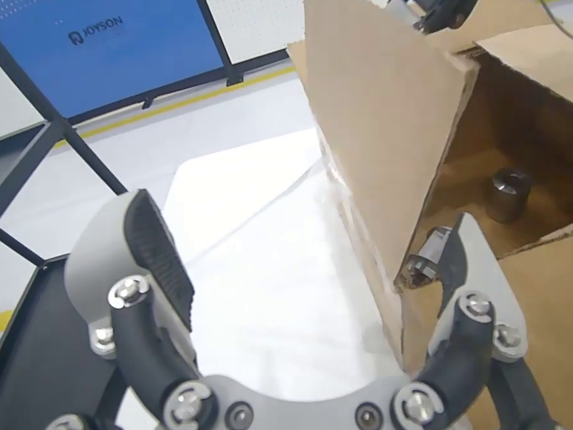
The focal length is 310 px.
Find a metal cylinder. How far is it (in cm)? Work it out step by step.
Pixel: (509, 196)
Edge pixels: (498, 222), (515, 168)
Apparent size = sqrt((515 - 498)^2 + (222 - 168)^2) = 57 px
True size ≈ 6.3 cm
Depth = focal length * true size / apparent size = 310 * 6.3 / 57 = 34.3 cm
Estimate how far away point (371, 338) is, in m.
0.309
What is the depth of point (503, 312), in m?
0.086
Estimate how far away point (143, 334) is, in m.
0.067
